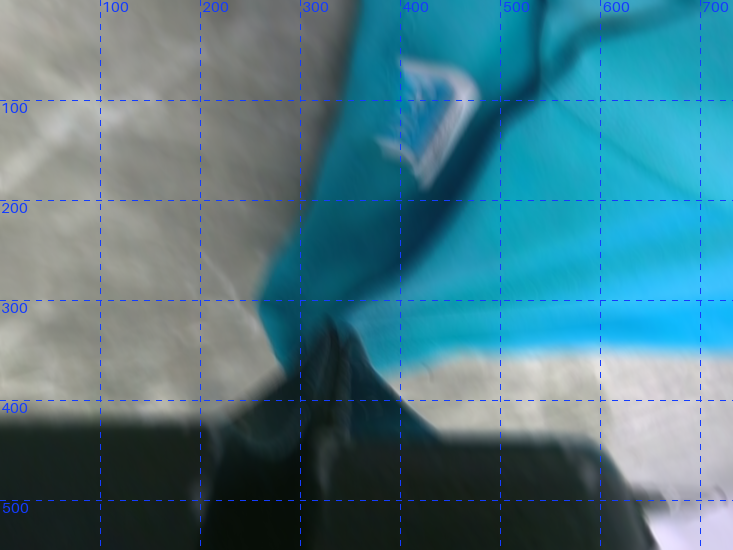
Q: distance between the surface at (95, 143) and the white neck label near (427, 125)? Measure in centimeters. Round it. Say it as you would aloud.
eight centimetres
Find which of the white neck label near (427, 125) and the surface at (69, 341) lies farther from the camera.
the surface at (69, 341)
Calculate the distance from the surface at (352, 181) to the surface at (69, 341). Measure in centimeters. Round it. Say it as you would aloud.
eleven centimetres
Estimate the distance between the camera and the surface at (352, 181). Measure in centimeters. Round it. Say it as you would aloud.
fourteen centimetres
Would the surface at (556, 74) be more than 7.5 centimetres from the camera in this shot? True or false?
true
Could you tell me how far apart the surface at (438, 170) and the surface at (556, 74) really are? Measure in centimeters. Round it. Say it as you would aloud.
four centimetres
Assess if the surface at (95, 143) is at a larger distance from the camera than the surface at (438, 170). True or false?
false
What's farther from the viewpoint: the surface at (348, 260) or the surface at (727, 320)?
the surface at (727, 320)
